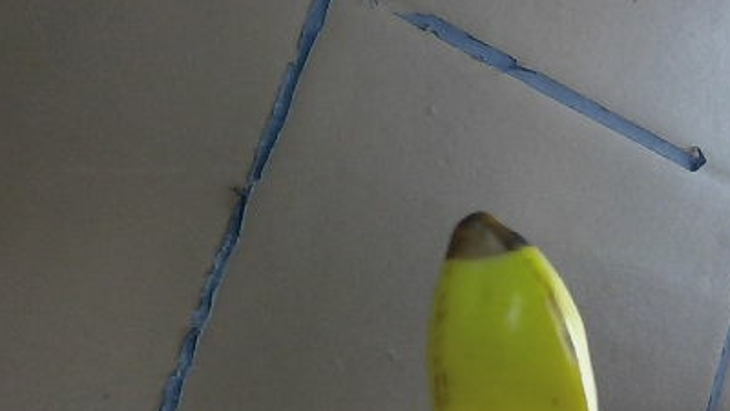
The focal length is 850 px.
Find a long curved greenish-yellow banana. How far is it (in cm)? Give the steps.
Location: (513, 386)
Endpoints: (431, 378), (588, 363)
Apparent size = sqrt((588 - 431)**2 + (378 - 363)**2) = 158 px
Real size ~ 2.9 cm
Distance = focal length * real size / apparent size = 850 * 2.9 / 158 = 15.6 cm
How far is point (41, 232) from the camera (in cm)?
32.7
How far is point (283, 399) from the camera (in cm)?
39.3
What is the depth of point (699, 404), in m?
0.588
